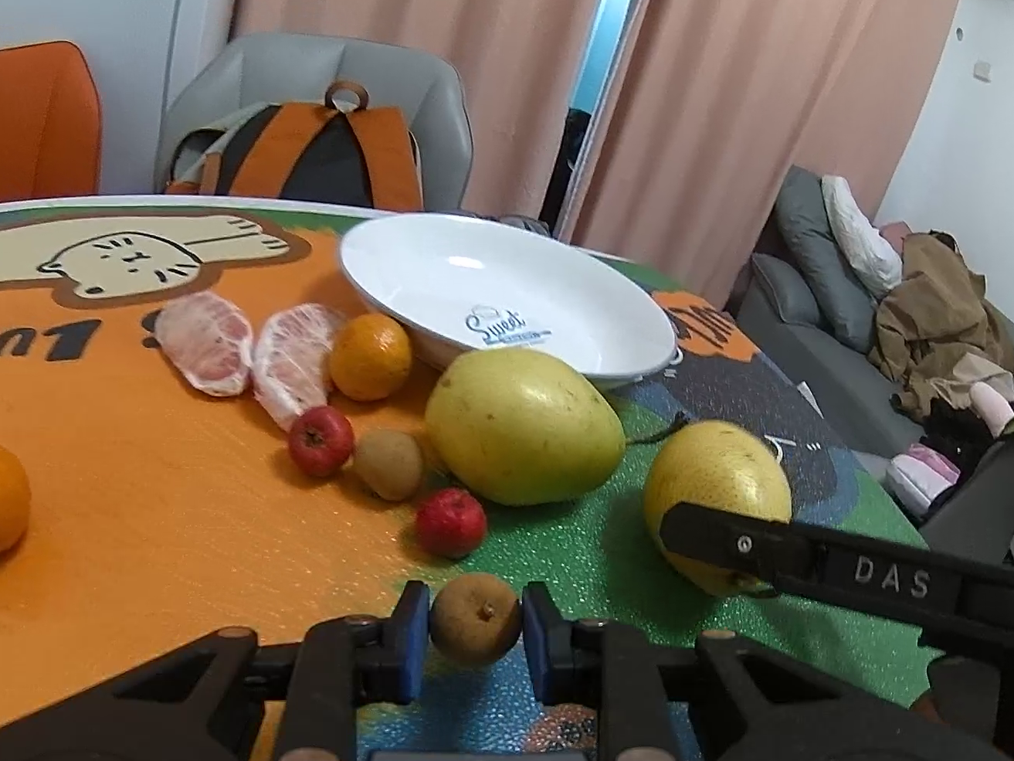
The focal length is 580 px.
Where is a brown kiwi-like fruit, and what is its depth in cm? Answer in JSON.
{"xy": [476, 621], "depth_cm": 13.2}
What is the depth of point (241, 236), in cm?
38.3
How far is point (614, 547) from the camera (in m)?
0.234
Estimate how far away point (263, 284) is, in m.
0.330
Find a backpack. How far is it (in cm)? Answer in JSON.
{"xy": [296, 151], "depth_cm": 64.6}
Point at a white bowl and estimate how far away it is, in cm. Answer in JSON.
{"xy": [468, 283], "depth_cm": 37.4}
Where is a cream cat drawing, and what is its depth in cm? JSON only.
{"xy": [103, 259], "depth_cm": 31.5}
